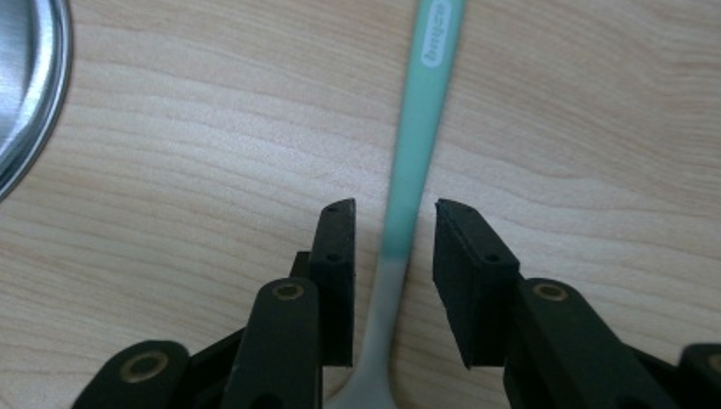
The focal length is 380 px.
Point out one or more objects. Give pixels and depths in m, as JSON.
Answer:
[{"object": "spoon", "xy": [418, 128], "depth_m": 0.128}]

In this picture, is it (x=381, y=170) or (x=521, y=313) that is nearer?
(x=521, y=313)

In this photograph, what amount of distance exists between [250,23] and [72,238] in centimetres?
9.9

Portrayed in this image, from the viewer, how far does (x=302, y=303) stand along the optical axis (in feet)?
0.22

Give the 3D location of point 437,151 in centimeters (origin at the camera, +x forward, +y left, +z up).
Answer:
(13.1, -2.7, 1.8)

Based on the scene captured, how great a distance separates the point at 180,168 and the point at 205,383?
0.09 meters

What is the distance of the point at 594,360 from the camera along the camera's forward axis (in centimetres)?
5.3

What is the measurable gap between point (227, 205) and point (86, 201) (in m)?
0.05

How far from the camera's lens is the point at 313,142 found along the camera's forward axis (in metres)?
0.13

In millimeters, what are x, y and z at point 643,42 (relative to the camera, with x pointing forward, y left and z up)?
(131, -99, 57)

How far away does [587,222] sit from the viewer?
0.13 metres

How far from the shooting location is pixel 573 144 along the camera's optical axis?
129 mm

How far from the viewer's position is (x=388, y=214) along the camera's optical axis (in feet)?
0.42

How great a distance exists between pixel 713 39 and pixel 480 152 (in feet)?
0.29

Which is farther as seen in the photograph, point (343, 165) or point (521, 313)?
point (343, 165)

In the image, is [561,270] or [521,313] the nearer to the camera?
[521,313]

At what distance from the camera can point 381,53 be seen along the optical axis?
13.4 centimetres

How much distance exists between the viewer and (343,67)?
135mm
